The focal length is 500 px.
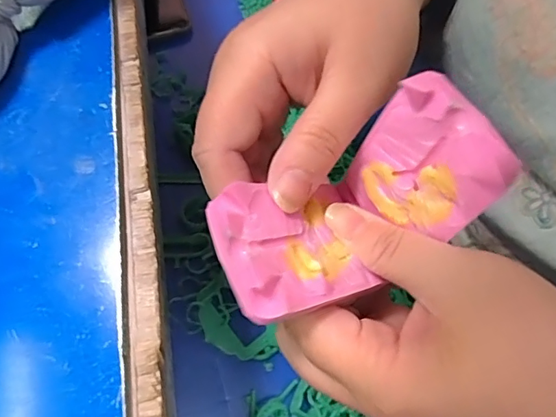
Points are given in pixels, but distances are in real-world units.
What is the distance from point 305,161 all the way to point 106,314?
0.09 m

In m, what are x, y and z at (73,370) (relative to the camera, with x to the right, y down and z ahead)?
(-0.069, 0.055, 0.169)

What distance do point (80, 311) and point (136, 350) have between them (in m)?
0.02

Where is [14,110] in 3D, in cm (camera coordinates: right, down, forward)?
(-10.6, -3.9, 20.0)

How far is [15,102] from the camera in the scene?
20.1 centimetres

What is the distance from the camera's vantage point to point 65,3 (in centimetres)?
20.9

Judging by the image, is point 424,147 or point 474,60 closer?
point 424,147

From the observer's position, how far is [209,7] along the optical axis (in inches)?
15.07

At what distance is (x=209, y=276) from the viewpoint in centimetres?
31.8

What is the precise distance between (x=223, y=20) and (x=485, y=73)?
225mm

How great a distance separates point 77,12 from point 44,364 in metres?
0.14

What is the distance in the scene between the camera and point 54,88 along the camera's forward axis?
20.3 cm

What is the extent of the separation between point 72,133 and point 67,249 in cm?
4.8

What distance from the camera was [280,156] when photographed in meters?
0.17

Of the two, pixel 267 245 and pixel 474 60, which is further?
pixel 474 60

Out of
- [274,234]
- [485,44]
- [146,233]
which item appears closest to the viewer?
[274,234]

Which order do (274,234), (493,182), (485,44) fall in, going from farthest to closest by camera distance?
1. (485,44)
2. (274,234)
3. (493,182)

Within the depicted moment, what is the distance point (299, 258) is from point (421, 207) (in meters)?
0.04

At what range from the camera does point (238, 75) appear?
16.8 cm

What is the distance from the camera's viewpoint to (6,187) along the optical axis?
190mm

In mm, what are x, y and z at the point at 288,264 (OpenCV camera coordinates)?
(3, 18, 161)

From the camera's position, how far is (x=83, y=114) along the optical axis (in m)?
0.20

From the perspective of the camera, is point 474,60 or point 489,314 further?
point 474,60
